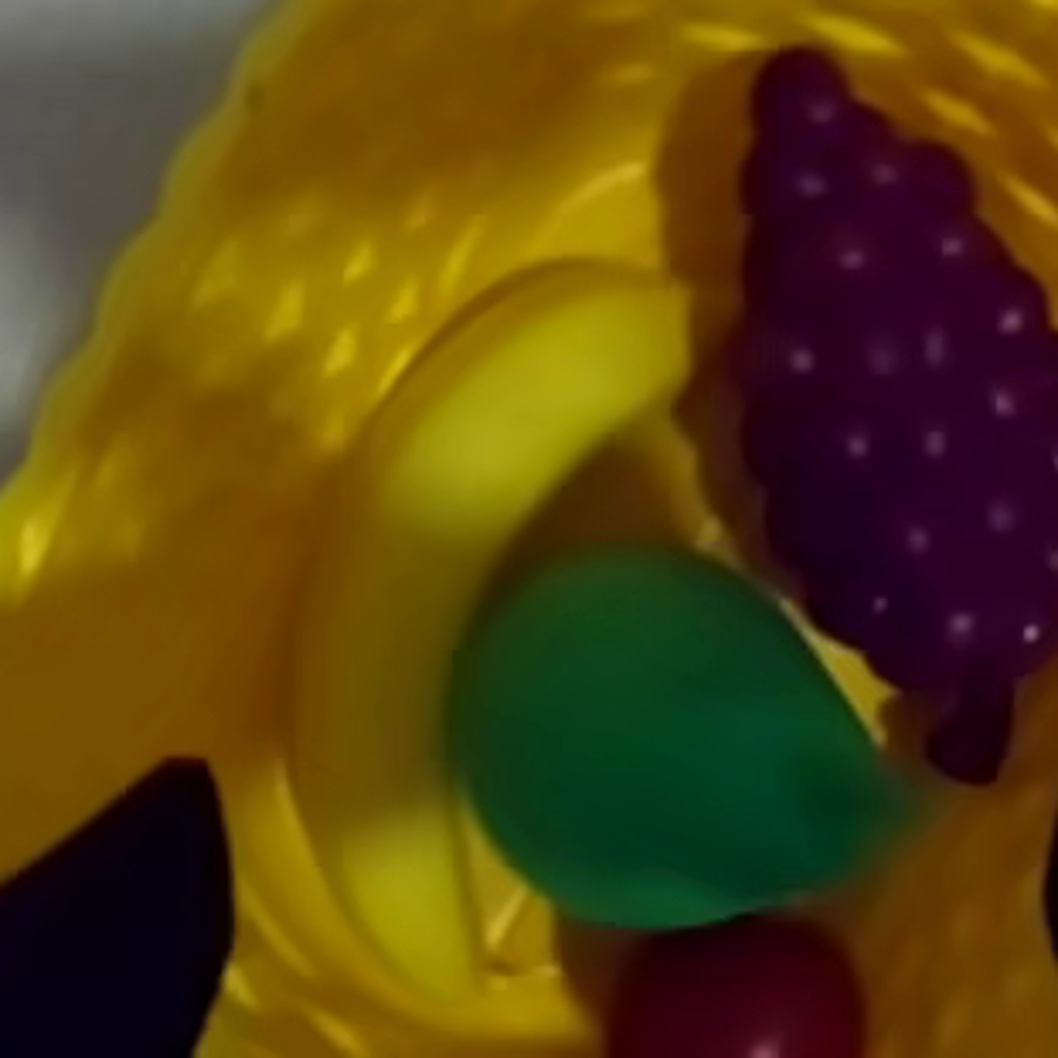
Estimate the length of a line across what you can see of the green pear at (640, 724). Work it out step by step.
Physical size ≈ 6.9 cm
Edge pixels: (542, 568), (755, 909)
Size in the image = √((755 − 542)² + (909 − 568)²) = 402 px
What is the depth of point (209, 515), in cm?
20.8
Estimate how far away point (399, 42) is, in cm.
18.9
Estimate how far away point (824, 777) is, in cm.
19.8
